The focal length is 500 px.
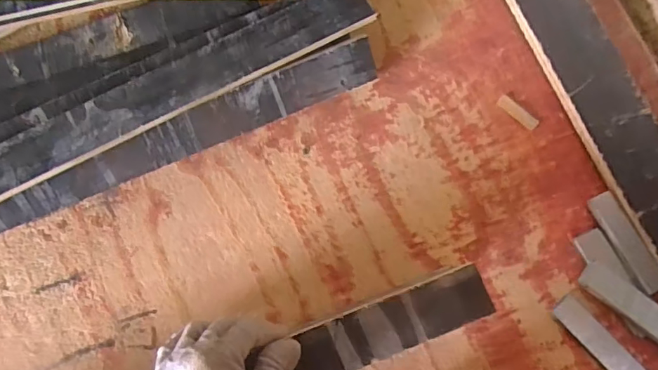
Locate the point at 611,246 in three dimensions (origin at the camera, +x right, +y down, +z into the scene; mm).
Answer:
(277, 62, 538)

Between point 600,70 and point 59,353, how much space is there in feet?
2.050

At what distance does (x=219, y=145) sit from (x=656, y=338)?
0.457 meters

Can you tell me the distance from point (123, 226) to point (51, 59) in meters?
0.197

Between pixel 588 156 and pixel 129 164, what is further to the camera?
pixel 588 156

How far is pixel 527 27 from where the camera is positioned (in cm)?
57.0

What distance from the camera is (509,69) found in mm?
570

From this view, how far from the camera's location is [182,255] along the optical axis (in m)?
0.496

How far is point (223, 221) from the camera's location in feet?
1.662

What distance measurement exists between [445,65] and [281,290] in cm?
29.6

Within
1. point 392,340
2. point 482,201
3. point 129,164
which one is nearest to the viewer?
point 392,340

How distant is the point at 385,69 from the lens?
556mm

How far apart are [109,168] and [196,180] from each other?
8.7 cm

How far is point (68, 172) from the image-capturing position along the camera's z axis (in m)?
0.469

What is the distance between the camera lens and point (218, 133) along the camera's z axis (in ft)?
1.659

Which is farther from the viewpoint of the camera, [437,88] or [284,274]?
[437,88]

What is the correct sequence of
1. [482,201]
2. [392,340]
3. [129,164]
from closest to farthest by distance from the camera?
[392,340] < [129,164] < [482,201]

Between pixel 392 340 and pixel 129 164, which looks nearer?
pixel 392 340

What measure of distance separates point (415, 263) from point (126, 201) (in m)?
0.301

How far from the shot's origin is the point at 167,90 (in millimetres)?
472

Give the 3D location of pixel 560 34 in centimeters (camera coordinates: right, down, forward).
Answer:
(24.4, -16.1, 57.4)

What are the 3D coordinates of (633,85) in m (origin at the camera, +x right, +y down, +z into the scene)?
(0.319, -0.105, 0.578)

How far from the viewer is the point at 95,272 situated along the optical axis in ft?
1.588
